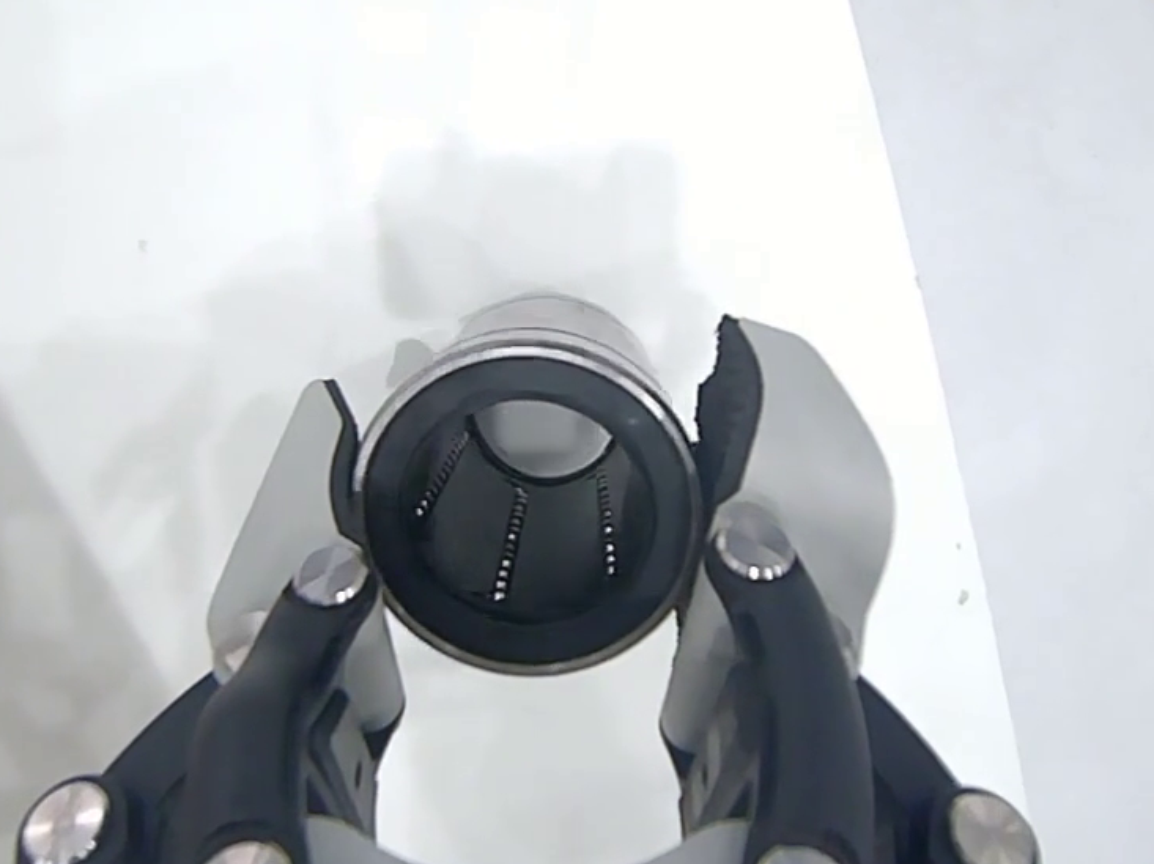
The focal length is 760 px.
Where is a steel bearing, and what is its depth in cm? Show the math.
Pixel: (526, 548)
Opposite edges: (443, 352), (613, 655)
Size in pixels = √((613 - 443)² + (655 - 352)²) = 347 px
Physical size ≈ 5.1 cm
Distance from the camera = focal length × physical size / size in pixels = 760 × 5.1 / 347 = 11.2 cm
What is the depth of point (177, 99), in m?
0.16
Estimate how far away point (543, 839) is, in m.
0.21
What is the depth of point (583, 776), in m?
0.21
